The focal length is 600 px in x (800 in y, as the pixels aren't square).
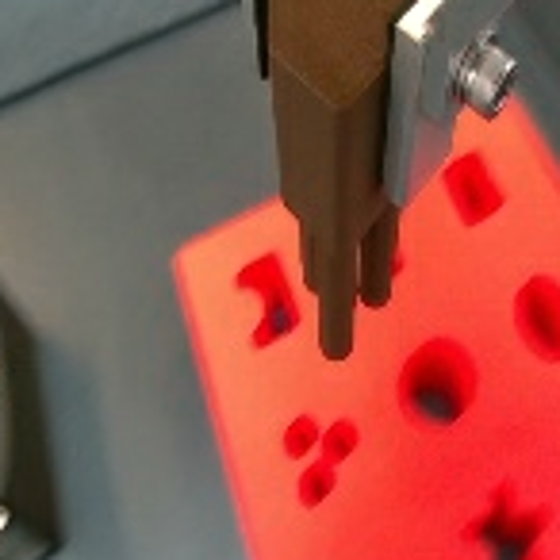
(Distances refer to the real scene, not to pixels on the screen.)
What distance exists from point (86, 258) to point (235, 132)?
0.131m

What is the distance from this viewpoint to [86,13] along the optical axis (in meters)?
0.502

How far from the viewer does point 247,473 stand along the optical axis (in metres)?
0.310

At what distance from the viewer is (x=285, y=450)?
313 millimetres

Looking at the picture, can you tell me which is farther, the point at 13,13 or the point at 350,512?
the point at 13,13

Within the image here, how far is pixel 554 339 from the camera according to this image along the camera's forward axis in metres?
0.346

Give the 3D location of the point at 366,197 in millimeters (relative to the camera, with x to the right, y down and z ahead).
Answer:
(21, -15, 142)

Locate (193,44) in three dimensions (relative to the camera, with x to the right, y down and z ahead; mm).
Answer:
(-74, -152, 508)

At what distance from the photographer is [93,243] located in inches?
17.32

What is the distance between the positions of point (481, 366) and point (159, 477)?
19.4 centimetres

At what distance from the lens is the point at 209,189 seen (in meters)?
0.447

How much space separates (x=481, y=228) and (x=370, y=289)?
0.602ft

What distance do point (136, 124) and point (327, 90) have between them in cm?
38.7

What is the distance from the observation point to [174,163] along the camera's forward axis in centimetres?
46.1

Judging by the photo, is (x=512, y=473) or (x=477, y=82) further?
(x=512, y=473)

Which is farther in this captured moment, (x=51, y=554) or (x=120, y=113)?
(x=120, y=113)

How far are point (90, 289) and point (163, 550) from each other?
148mm

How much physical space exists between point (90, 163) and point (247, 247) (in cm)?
17.5

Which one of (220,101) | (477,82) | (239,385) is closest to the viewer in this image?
(477,82)

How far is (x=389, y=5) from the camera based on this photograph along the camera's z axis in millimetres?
124

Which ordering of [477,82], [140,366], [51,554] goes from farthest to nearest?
[140,366]
[51,554]
[477,82]

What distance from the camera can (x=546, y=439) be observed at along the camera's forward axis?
0.297 metres

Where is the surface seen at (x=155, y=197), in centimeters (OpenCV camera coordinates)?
(-9.2, -4.7, 44.9)
